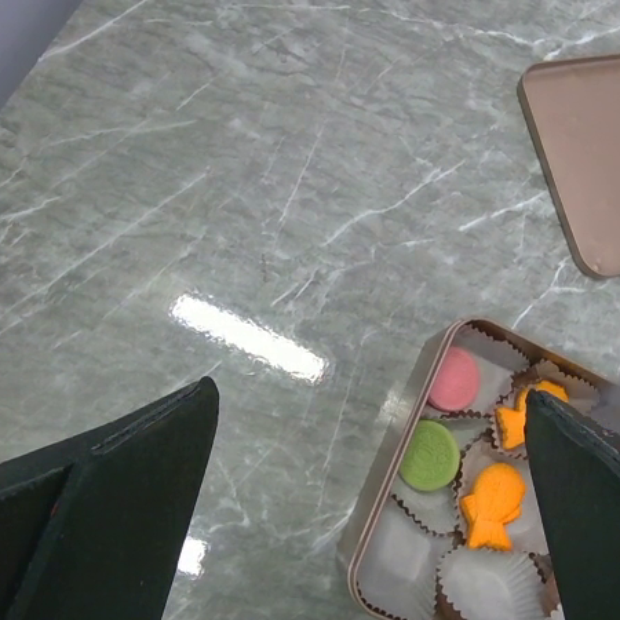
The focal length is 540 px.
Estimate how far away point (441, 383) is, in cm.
36.2
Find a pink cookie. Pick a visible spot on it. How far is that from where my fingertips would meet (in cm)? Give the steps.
Where the fingertips would meet: pixel (369, 398), depth ~ 14.9 cm
Pink cookie: pixel (455, 386), depth ~ 36.5 cm
Forward = object depth - fingertip depth = 36.5 - 14.9 = 21.6 cm
Right of the fingertips ~ 5.0 cm
Down from the fingertips ~ 1.8 cm
Straight-line distance = sqrt(forward**2 + right**2 + down**2) = sqrt(21.6**2 + 5.0**2 + 1.8**2) = 22.2 cm
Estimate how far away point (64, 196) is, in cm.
34.6
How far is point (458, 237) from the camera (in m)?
0.40
